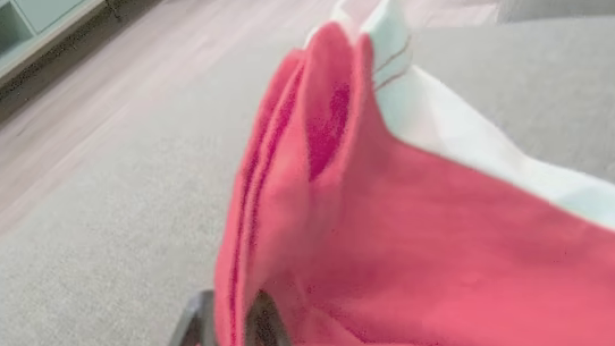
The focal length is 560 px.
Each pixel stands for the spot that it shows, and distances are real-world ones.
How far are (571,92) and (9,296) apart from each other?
0.34 meters

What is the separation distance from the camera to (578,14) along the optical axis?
0.49 metres

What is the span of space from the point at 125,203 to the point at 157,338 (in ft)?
0.48

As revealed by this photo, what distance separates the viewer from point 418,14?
135.6cm

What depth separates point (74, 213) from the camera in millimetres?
392

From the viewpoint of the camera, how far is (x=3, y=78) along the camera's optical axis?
196.3 centimetres

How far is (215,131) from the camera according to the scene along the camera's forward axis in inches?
15.80

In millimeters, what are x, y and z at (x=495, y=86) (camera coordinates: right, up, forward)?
(95, 43, 314)

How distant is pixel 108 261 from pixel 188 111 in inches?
6.87

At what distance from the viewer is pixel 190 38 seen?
73.85 inches

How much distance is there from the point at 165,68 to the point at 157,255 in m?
1.52

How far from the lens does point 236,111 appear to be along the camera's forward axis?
0.41 m

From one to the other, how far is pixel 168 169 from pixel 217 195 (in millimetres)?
75

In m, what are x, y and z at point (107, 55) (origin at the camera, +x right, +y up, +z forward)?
(-0.741, 0.439, 2.081)

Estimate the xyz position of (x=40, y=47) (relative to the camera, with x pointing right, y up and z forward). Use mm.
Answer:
(-954, 456, 1978)

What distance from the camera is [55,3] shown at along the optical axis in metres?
2.04

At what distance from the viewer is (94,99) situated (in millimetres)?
1777
